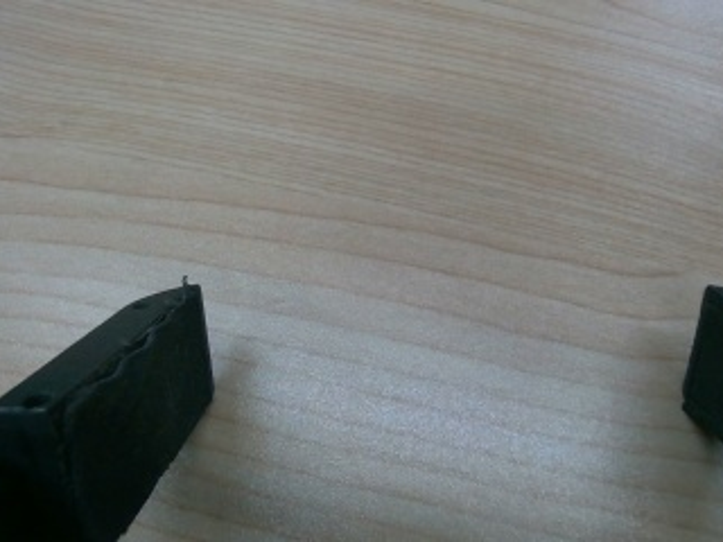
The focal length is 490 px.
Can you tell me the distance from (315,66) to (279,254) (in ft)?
0.197

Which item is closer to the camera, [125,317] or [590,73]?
[125,317]

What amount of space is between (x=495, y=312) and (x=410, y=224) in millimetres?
28

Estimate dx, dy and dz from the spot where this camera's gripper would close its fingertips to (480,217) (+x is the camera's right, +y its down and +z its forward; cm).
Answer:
(0.9, -1.9, 0.2)

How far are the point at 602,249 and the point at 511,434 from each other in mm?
47

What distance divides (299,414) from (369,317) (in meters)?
0.024

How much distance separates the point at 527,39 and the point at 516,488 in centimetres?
12.1

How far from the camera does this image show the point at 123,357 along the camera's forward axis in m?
0.066

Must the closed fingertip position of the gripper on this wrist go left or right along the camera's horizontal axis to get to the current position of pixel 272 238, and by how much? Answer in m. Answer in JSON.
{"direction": "left", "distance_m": 0.039}

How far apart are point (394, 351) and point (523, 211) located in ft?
0.149

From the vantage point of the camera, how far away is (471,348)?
99mm

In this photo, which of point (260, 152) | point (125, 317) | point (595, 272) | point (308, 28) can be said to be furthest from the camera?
point (308, 28)

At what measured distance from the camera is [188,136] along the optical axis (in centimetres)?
13.1

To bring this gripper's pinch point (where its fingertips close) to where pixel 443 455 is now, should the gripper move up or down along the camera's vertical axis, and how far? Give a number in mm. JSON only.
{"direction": "down", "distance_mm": 28}

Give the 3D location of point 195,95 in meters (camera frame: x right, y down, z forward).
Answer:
(-0.045, -0.048, 0.137)

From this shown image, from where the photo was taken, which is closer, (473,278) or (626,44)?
(473,278)

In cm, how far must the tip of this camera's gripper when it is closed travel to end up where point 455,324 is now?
1.0

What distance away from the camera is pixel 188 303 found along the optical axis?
80 mm

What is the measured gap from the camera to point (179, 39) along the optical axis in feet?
0.487

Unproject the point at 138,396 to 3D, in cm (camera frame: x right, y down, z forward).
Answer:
(-2.9, 1.7, 6.8)

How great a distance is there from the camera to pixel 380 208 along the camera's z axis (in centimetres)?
11.6

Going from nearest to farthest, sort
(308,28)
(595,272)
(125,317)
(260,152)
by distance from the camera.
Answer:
(125,317)
(595,272)
(260,152)
(308,28)

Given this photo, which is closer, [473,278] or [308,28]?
[473,278]

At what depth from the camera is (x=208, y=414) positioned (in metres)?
0.098

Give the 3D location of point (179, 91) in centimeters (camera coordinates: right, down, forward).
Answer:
(-4.9, -4.9, 13.8)

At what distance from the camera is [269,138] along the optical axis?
0.128 meters

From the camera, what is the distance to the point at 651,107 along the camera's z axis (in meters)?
0.124
